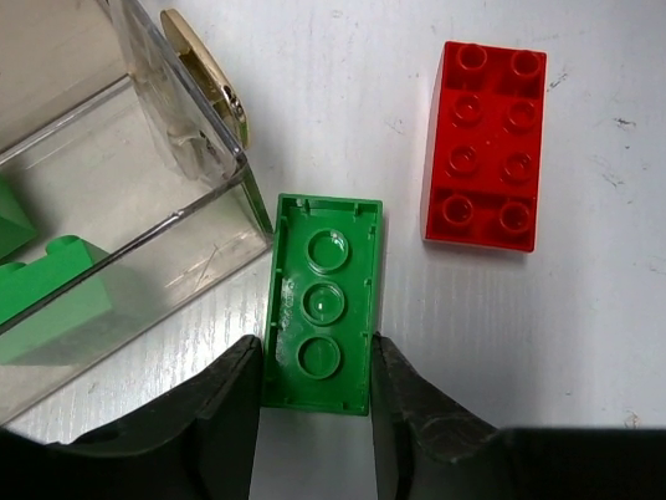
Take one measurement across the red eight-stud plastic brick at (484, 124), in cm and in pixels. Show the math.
Real span ≈ 6.2 cm
Opposite edges: (477, 246), (490, 46)
Span in the image = √((490 − 477)² + (246 − 46)²) = 200 px
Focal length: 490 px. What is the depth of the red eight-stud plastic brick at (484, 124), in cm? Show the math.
Depth = focal length × real span / span in the image = 490 × 6.2 / 200 = 15.2 cm
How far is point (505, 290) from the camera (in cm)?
15.6
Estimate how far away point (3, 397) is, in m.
0.129
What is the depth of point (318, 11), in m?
0.172
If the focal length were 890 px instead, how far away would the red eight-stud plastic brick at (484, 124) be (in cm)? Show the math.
Depth = focal length × real span / span in the image = 890 × 6.2 / 200 = 27.6 cm
